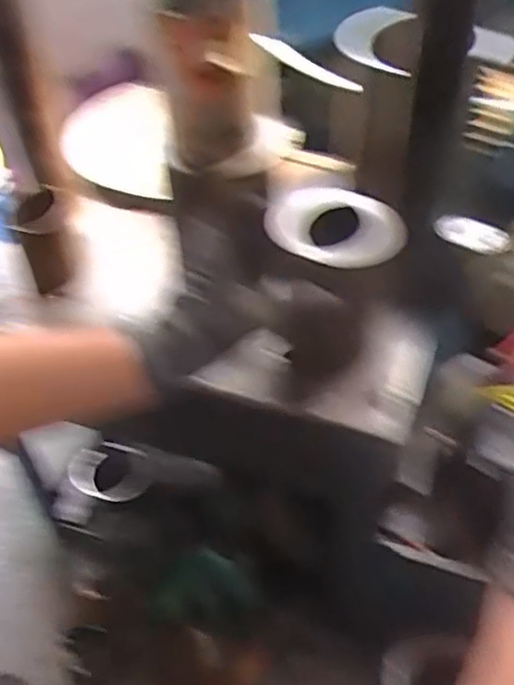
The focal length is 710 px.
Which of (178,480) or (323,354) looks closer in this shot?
(323,354)

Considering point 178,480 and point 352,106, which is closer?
point 352,106

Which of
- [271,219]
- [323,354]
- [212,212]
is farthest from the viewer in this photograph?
[212,212]

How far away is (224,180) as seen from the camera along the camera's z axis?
69.4 centimetres

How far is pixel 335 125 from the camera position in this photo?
2.689ft

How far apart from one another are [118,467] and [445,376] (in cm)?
47.3

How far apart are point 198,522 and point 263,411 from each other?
34.0cm

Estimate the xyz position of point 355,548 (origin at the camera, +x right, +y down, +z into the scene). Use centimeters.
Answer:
(9.9, 20.9, 72.6)

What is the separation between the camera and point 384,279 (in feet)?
1.95

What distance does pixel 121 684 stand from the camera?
84.8cm

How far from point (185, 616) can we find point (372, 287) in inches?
19.62

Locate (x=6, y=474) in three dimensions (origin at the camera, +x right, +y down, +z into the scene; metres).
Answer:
(-0.373, 0.196, 1.045)

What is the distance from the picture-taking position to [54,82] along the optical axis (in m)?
1.19

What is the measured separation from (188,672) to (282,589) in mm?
151

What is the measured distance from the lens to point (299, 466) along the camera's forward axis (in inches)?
26.61

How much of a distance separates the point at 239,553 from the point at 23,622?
0.33 meters

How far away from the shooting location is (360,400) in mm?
603

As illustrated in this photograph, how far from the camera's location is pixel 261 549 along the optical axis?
0.87 m

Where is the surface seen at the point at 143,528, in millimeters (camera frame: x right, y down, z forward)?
(-149, 244, 930)

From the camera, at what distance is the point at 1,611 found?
965mm

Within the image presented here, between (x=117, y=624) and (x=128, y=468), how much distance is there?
19.9 cm

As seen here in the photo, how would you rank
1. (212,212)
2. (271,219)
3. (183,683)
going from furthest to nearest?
1. (183,683)
2. (212,212)
3. (271,219)
